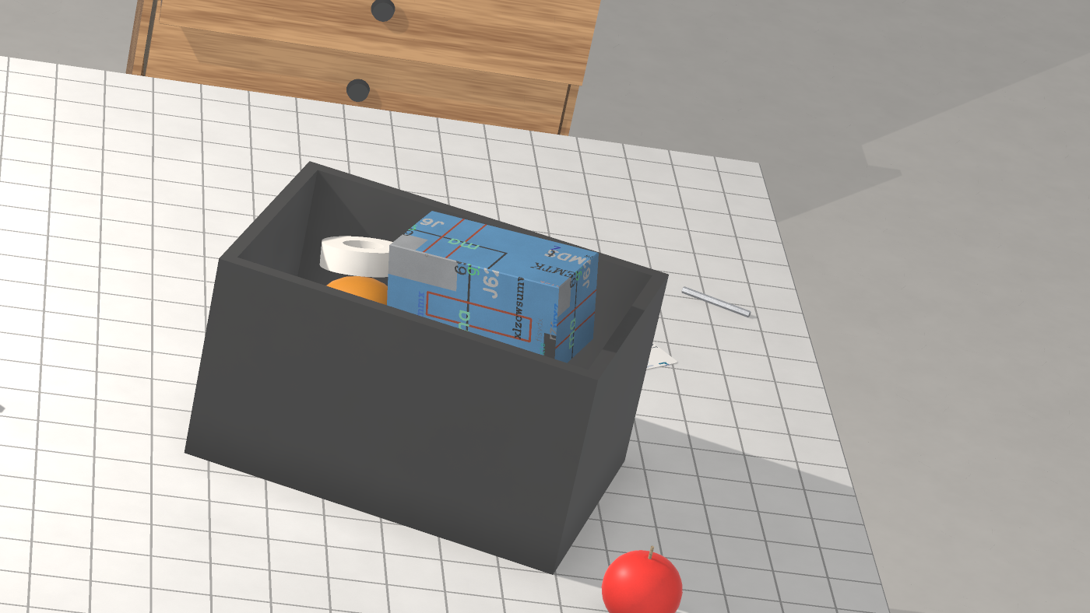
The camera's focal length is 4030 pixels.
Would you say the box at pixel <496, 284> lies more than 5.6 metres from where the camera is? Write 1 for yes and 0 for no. 0
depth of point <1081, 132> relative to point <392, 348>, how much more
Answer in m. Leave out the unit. 2.67
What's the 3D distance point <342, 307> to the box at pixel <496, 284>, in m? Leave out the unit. 0.12
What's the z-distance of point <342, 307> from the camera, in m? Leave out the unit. 2.99
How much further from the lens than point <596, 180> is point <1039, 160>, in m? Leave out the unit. 1.90
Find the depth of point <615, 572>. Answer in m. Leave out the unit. 2.96
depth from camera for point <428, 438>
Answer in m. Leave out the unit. 3.01
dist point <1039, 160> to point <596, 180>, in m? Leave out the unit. 2.00
